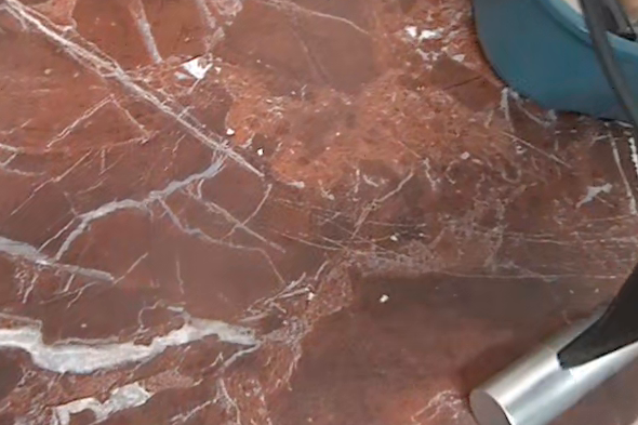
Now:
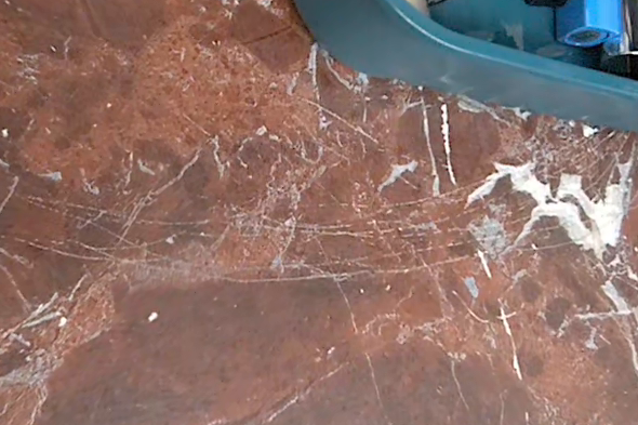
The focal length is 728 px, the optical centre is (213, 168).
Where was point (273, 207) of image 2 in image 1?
[480, 216]
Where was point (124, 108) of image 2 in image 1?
[350, 136]
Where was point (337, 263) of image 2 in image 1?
[545, 266]
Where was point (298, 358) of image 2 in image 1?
[517, 344]
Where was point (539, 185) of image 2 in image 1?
out of view
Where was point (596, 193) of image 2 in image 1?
out of view
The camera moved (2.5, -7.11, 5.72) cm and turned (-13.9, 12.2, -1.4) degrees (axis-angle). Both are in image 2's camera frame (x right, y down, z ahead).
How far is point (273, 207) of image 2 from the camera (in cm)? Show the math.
Match in image 1: (480, 216)
Lens distortion: small
Without the rotation = (480, 216) rotated by (13.9, -12.2, 1.4) degrees = (317, 44)
Disparity in y = 44 - 207 = -163 px
Pixels from centre = 44 - 168 = -124 px
Depth = (focal length * move down - pixels from centre * move ahead) / disparity = (728 * (-7.11) - (-124) * 5.72) / (-163) = (-5176.08 - (-709.28)) / (-163) = -4466.8 / (-163) = 27.4 cm
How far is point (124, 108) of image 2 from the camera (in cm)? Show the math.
Match in image 1: (350, 136)
Lens distortion: small
Without the rotation = (350, 136) rotated by (13.9, -12.2, 1.4) degrees = (198, -43)
Disparity in y = -43 - 108 = -151 px
Pixels from centre = -43 - 168 = -211 px
Depth = (focal length * move down - pixels from centre * move ahead) / disparity = (728 * (-7.11) - (-211) * 5.72) / (-151) = (-5176.08 - (-1206.92)) / (-151) = -3969.16 / (-151) = 26.3 cm
